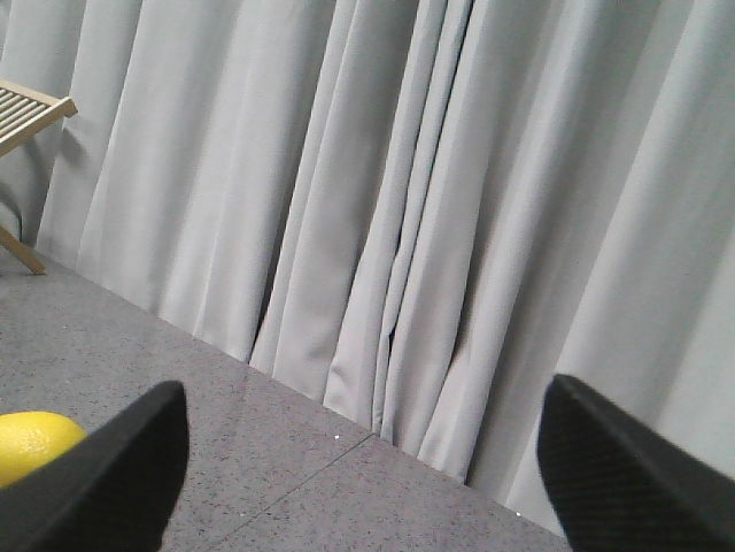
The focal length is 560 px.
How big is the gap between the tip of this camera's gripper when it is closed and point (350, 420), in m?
0.61

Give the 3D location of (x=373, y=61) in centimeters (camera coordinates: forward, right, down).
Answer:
(67.6, 0.2, -24.2)

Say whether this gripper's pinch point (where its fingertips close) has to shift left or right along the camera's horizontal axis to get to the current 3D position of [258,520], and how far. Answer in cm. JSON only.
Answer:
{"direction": "left", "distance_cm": 9.8}

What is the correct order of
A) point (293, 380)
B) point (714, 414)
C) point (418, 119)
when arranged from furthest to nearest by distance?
point (293, 380)
point (418, 119)
point (714, 414)

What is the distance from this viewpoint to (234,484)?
1.730ft

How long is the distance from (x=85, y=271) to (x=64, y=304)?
0.428ft

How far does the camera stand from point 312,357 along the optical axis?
2.411 ft

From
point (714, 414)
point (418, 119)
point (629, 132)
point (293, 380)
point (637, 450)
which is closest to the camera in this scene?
point (637, 450)

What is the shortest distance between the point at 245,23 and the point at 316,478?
2.004ft

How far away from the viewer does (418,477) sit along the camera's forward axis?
2.049 feet

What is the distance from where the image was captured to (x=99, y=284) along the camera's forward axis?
0.92 metres

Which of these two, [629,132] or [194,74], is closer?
[629,132]

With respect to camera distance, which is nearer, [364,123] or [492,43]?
[492,43]

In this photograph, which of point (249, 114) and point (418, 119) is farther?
point (249, 114)

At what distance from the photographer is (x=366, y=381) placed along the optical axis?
2.262ft

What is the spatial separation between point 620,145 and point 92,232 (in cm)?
78.1

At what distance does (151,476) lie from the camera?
8.6 cm

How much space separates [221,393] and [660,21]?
62.3cm

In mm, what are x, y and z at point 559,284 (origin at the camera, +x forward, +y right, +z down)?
(607, 202, 22)

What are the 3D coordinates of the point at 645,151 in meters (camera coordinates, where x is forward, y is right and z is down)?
(0.525, 0.254, -0.104)

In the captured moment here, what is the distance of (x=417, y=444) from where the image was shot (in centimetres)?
67.5

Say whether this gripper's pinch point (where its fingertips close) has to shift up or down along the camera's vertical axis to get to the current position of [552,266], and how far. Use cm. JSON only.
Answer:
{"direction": "up", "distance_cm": 2.9}

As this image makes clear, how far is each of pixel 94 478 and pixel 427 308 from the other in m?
0.58

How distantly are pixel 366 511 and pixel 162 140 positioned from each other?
590mm

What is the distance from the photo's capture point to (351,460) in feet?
2.04

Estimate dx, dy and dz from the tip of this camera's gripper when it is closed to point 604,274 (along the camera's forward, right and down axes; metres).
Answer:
(0.432, 0.225, -0.022)

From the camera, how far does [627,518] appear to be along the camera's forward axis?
77mm
